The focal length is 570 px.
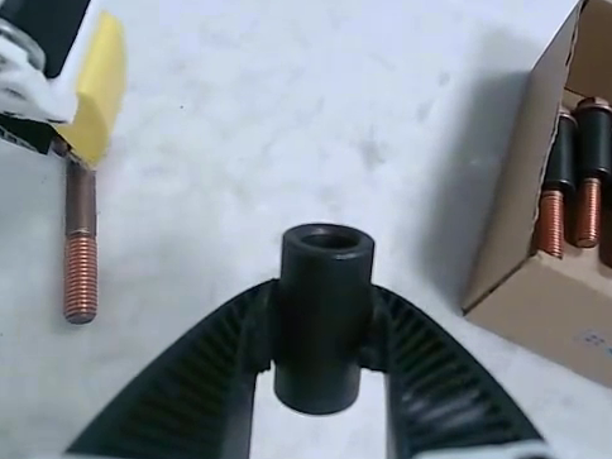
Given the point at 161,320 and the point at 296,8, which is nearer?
the point at 161,320

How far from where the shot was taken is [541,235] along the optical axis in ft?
0.644

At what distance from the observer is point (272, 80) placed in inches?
9.93

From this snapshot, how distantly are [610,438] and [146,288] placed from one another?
0.159 meters

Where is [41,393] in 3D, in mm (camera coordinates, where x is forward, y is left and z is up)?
(178, 79, -49)

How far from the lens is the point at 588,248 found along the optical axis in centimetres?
21.6

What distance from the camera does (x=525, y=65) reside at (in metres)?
0.275

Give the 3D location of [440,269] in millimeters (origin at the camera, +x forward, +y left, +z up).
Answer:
(213, -50, -15)

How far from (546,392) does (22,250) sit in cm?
18.2

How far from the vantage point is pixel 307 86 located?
253 millimetres

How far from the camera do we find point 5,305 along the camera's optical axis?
0.626 ft

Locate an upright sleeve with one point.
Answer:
[325,329]

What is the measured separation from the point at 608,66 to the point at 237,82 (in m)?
0.158

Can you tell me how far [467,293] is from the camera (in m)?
0.202

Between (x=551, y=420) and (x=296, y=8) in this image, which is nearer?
(x=551, y=420)

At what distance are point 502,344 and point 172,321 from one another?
111mm

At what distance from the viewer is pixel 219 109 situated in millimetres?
241
